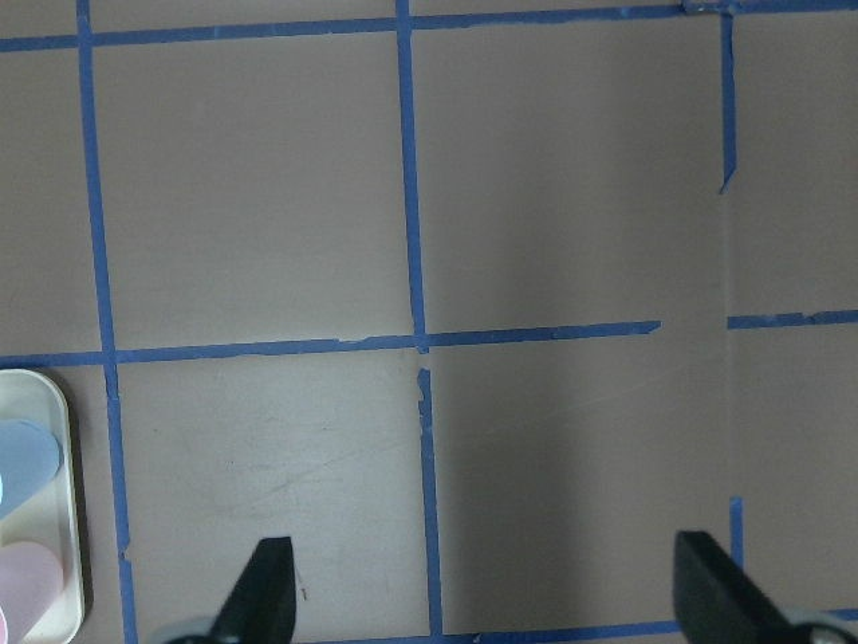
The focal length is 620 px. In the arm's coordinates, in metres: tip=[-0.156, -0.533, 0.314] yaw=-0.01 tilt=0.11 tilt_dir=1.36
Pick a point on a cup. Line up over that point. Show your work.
Cup: at (28, 446)
Going straight down, the gripper lands at: (444, 394)
Error right in the picture ~ -0.302 m
Error up in the picture ~ -0.027 m
Picture right, in the arm's axes = (cos(yaw), sin(yaw)) = (cos(-0.01), sin(-0.01)) = (1.000, -0.010)
Picture up, in the arm's axes = (-sin(yaw), cos(yaw)) = (0.010, 1.000)
Move = error right * picture right + error up * picture up = -0.302 * (1.000, -0.010) + (-0.027) * (0.010, 1.000) = (-0.302, -0.024) m
Goal = tip + move = (-0.156, -0.533) + (-0.302, -0.024) = (-0.458, -0.557) m
Length of the move = sqrt((-0.302)**2 + (-0.024)**2) = 0.303 m
Already lined up (within 0.02 m)? 0.303 >= 0.02, so no
